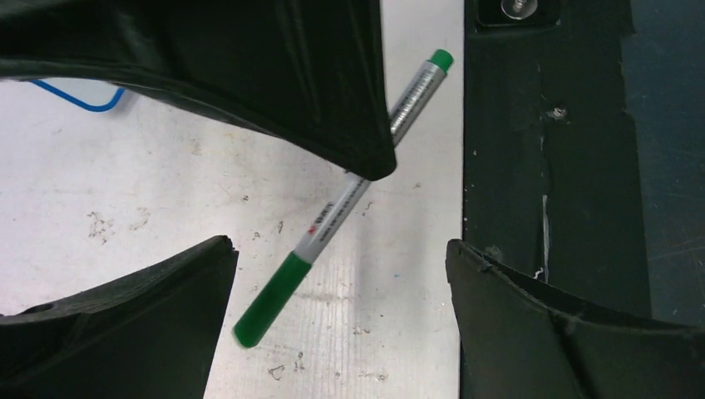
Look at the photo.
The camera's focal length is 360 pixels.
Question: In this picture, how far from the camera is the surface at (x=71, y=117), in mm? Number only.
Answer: 390

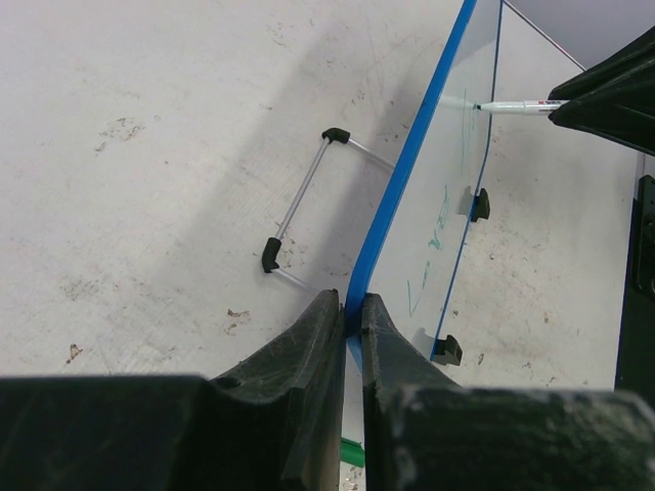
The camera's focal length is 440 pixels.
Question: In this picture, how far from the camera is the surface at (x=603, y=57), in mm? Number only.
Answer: 665

